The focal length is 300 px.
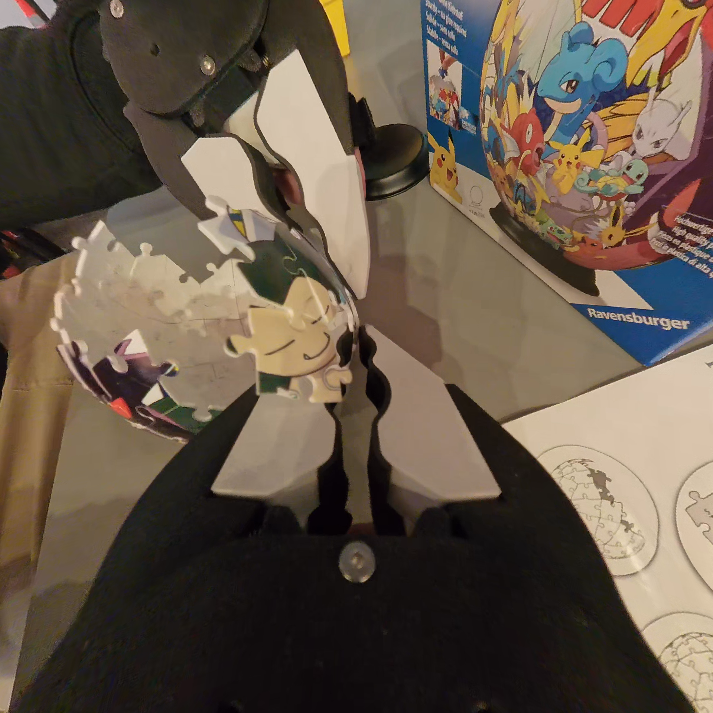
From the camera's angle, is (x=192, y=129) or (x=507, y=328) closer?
(x=192, y=129)

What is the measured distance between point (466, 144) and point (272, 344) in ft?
0.587

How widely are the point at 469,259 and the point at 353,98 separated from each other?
11.5 cm

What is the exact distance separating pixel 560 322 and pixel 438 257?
88mm

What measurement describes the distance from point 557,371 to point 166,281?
19.4 centimetres

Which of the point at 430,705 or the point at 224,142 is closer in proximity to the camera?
the point at 430,705

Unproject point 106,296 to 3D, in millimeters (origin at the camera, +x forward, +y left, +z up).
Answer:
(121, 101, 24)

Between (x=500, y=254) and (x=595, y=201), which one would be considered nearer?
(x=595, y=201)

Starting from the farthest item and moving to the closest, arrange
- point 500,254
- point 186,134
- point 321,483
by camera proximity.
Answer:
point 500,254 → point 186,134 → point 321,483

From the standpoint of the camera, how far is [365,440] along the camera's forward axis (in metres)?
0.171

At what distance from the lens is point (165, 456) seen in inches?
7.93

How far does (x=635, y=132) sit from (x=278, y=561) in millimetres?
162

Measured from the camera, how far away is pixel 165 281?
0.416 feet

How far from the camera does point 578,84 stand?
0.109 m

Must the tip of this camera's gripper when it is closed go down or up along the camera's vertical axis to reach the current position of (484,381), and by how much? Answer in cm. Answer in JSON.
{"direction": "down", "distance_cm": 2.9}

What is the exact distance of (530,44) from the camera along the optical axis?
0.116 m

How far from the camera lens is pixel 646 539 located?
0.123m

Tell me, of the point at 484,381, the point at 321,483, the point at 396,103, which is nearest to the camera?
the point at 321,483

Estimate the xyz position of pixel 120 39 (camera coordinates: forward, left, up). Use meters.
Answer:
(0.118, 0.093, 0.125)

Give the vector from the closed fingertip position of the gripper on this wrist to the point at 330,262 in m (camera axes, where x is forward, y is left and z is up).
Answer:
(-0.027, 0.011, 0.025)

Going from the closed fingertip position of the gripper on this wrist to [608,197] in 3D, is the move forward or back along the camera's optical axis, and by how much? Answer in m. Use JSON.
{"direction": "back", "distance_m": 0.032}

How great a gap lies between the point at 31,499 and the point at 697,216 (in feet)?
1.422

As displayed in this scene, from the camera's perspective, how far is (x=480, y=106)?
15.4cm

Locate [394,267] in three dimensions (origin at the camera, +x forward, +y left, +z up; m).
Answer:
(0.218, -0.028, 0.065)

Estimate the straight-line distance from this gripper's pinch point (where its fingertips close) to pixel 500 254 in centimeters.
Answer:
11.8

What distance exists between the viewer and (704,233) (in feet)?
0.323

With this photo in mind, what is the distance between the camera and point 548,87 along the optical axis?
0.119 meters
